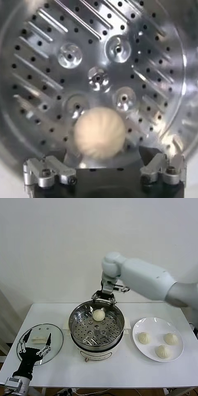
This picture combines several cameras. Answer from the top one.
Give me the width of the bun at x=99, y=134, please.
7.3 centimeters.
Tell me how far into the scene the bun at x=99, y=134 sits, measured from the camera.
25.3 centimeters.
